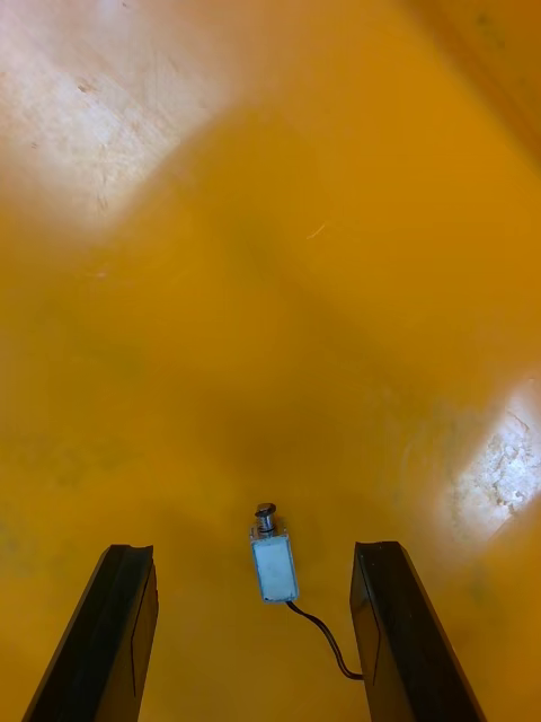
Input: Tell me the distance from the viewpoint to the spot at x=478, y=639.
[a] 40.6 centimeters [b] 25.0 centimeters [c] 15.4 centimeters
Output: [c] 15.4 centimeters
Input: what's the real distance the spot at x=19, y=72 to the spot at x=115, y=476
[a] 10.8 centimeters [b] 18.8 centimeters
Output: [a] 10.8 centimeters
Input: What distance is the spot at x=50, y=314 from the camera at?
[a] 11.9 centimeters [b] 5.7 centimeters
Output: [a] 11.9 centimeters
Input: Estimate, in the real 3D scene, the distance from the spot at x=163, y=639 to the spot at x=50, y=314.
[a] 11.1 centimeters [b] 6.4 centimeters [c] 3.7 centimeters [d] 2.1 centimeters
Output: [a] 11.1 centimeters
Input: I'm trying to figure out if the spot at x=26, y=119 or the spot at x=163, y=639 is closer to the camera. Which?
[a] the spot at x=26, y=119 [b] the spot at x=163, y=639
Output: [a] the spot at x=26, y=119
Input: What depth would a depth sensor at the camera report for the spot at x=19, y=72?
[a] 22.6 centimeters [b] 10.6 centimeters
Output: [b] 10.6 centimeters
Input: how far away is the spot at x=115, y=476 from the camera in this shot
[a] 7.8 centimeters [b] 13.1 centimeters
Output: [b] 13.1 centimeters
